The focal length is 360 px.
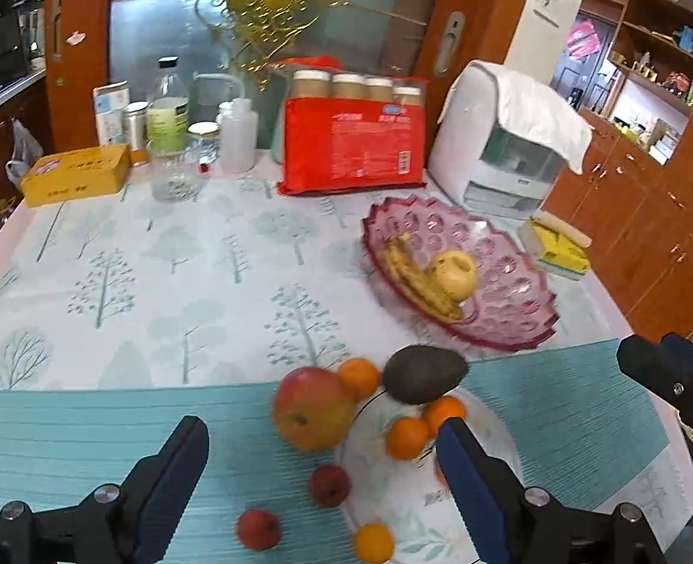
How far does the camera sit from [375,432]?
1.014 ft

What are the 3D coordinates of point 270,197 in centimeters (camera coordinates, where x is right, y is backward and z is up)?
(-11.8, -54.6, 13.4)

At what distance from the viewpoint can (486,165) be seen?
1.954ft

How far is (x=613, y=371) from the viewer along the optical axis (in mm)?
470

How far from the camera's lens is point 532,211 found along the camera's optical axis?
727mm

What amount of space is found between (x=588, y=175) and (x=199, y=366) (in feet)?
7.702

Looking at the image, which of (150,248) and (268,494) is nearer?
(268,494)

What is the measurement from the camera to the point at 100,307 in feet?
1.066

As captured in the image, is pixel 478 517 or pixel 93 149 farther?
pixel 93 149

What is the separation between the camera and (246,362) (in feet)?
1.078

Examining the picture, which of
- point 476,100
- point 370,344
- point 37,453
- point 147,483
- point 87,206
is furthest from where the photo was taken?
point 476,100

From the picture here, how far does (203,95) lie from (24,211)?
14.44 inches

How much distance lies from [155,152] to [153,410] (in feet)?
1.168

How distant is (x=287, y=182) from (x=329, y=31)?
0.335m

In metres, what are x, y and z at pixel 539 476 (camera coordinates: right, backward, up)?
(0.218, -0.309, -0.202)

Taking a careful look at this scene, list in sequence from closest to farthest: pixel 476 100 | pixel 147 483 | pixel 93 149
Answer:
pixel 147 483, pixel 93 149, pixel 476 100

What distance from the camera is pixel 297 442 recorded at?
256mm

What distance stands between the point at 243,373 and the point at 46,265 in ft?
1.020

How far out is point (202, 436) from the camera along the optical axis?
9.9cm

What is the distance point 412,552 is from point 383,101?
2.015ft

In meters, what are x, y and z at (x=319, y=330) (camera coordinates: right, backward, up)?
(-0.029, -0.379, -0.051)

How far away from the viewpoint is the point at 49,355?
10.47 inches

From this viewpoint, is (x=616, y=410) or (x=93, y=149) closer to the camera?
(x=616, y=410)
